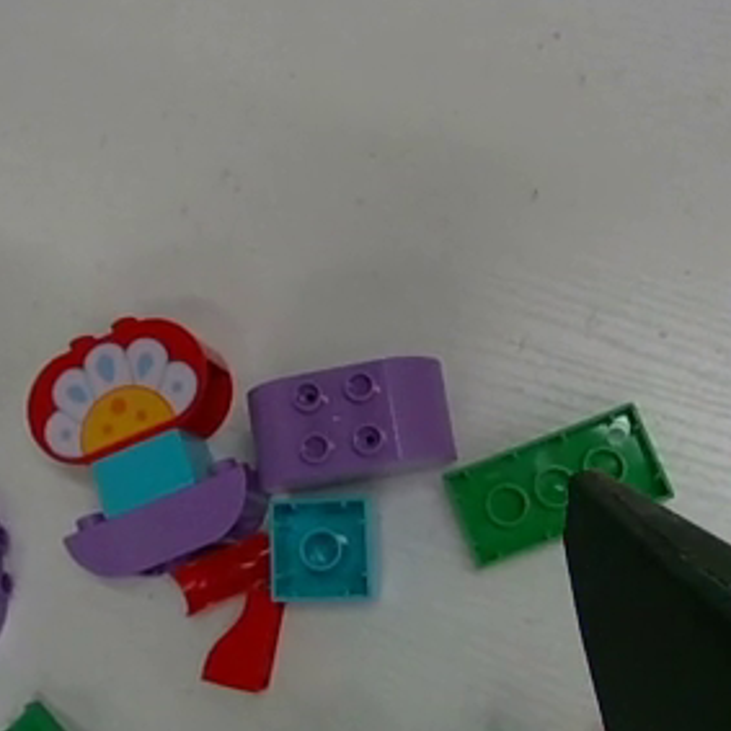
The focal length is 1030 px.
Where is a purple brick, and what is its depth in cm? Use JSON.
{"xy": [342, 424], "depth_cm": 30.6}
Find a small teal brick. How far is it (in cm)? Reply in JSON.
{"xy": [319, 538], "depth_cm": 32.4}
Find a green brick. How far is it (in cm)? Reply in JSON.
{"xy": [510, 499], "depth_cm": 32.1}
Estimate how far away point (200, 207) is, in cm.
37.4
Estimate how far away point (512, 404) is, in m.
0.34
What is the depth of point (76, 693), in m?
0.35
